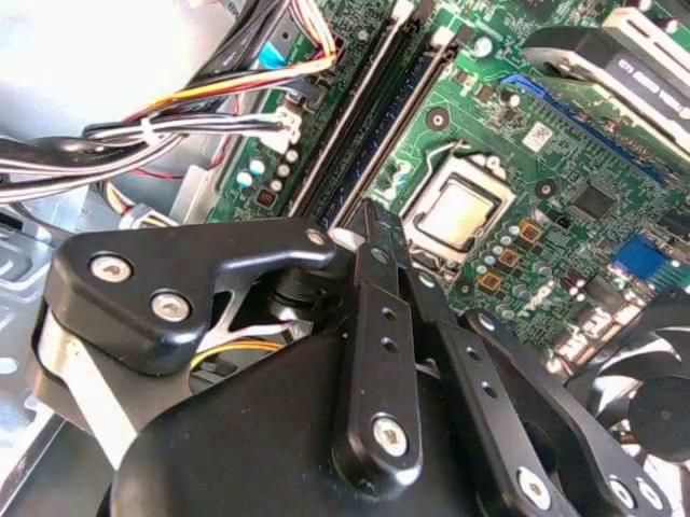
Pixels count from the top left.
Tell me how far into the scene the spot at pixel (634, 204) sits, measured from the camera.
Maybe 24.5cm.
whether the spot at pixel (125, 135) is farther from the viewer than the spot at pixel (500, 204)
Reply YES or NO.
NO.
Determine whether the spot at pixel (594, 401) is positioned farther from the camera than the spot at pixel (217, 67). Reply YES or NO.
YES.
